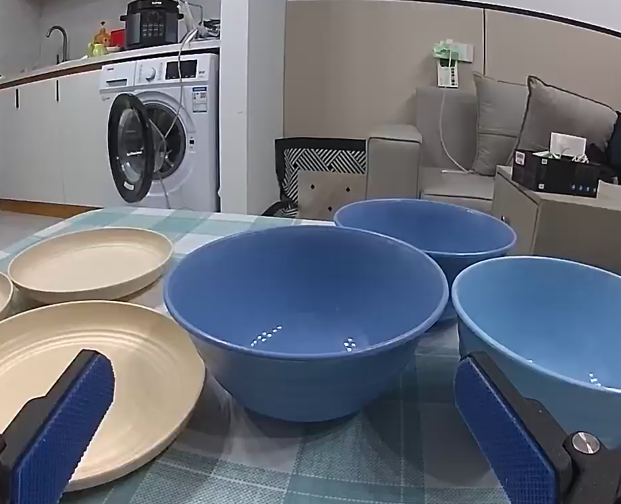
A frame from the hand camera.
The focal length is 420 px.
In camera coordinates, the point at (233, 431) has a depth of 0.23m.
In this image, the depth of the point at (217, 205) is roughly 1.81m.
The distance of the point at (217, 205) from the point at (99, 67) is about 0.97m.
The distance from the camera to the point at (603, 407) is 0.13m.
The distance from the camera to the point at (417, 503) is 0.18m.
